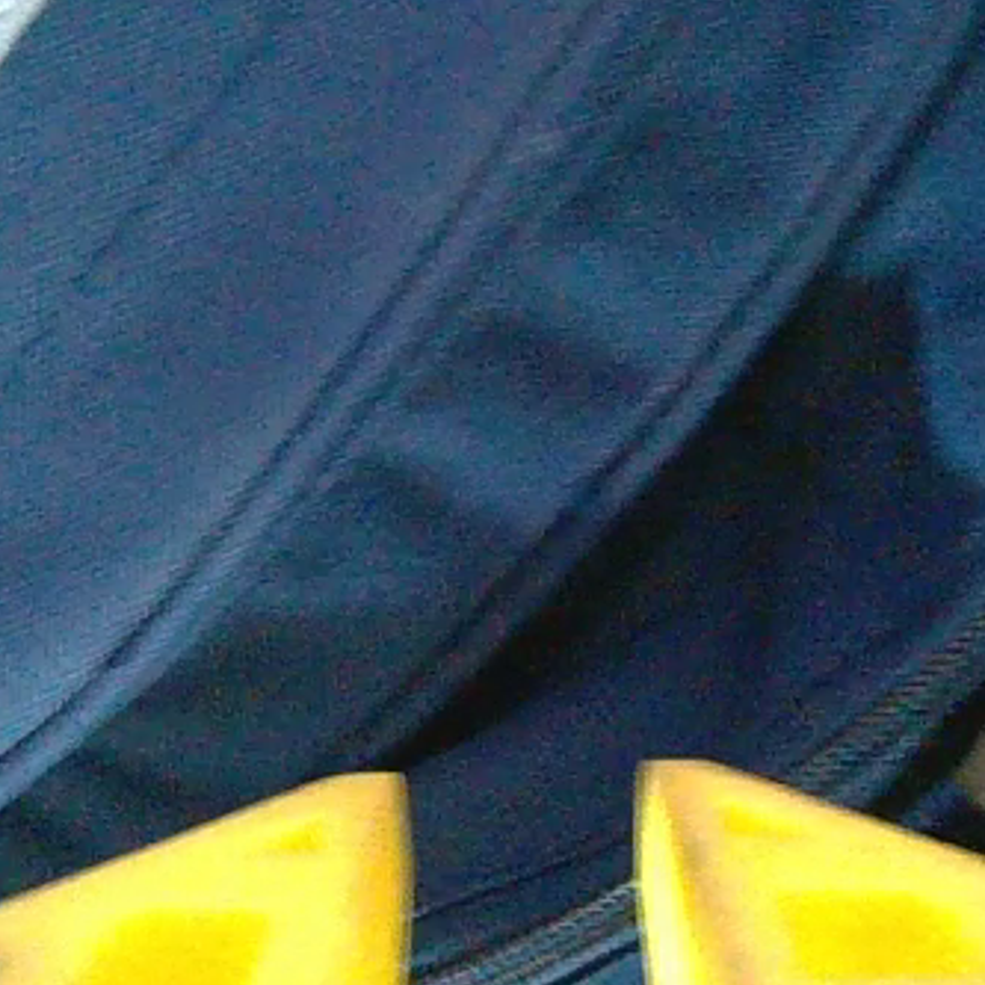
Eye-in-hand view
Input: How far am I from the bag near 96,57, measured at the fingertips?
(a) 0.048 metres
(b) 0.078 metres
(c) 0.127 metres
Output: (b)
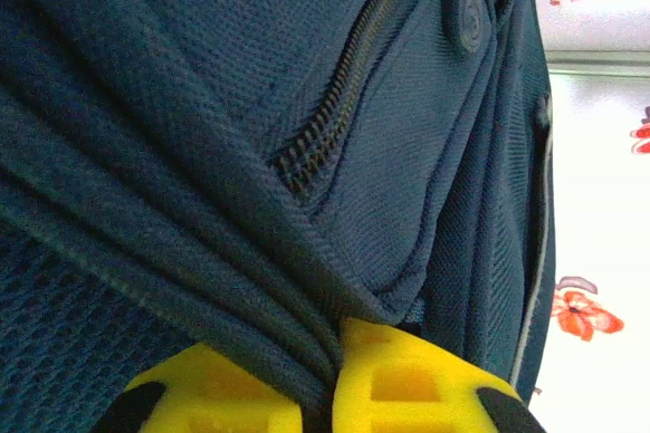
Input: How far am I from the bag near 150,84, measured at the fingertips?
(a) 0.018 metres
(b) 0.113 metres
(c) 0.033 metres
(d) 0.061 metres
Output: (d)
